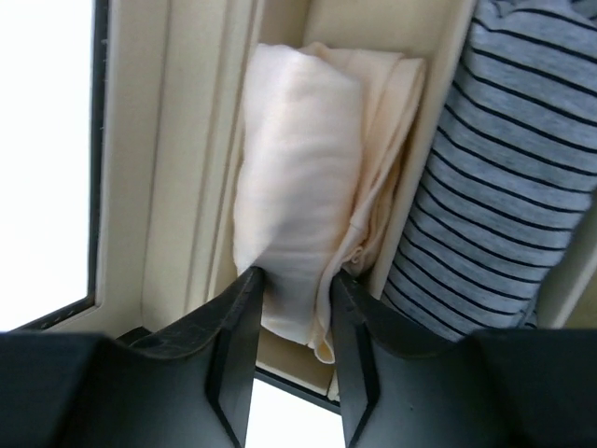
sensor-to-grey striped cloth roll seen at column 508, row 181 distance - 10 cm
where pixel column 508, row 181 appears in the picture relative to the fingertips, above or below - above
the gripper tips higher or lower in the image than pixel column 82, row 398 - higher
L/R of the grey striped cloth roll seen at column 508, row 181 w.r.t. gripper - right
